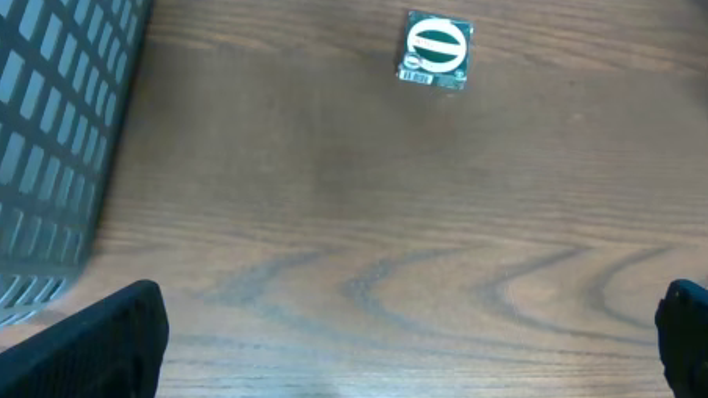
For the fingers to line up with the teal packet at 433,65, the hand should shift 2.4cm to the right.
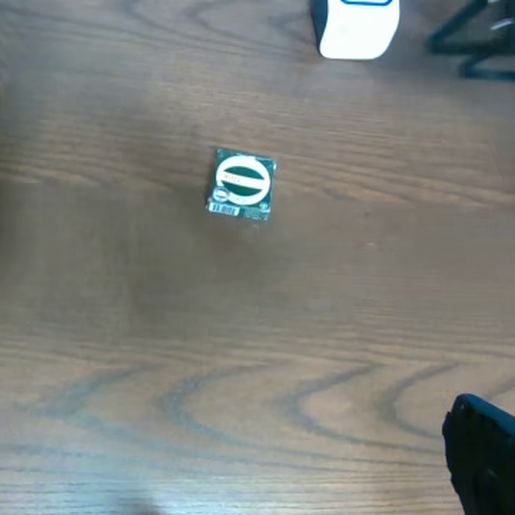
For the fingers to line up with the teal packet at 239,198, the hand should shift 2.4cm to the right.
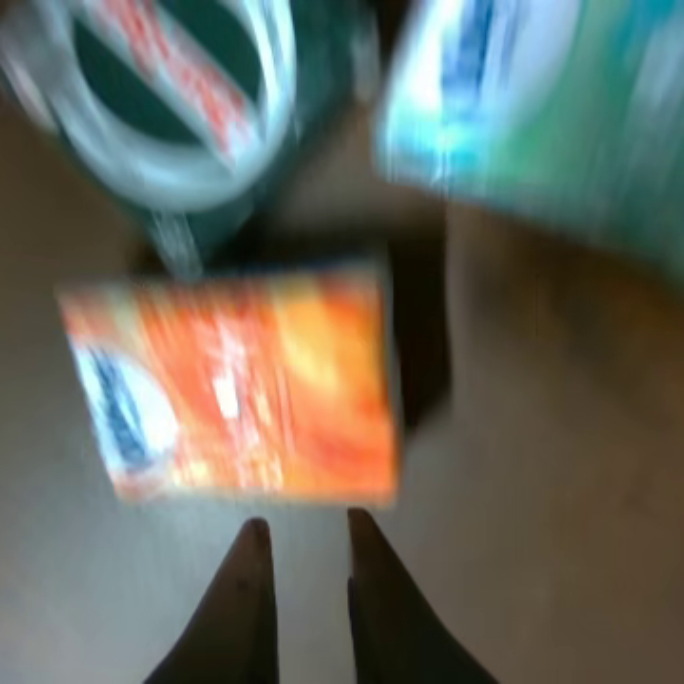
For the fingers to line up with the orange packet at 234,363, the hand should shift 1.2cm to the left.
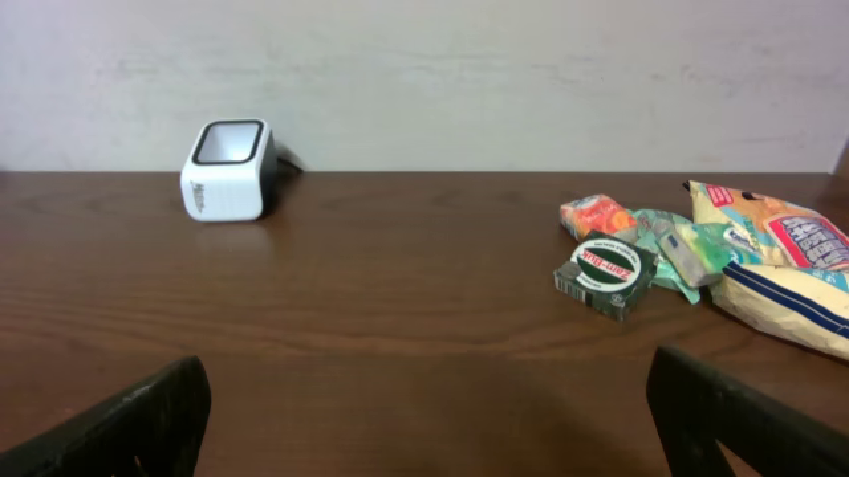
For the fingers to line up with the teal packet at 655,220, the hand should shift 23.2cm to the right.
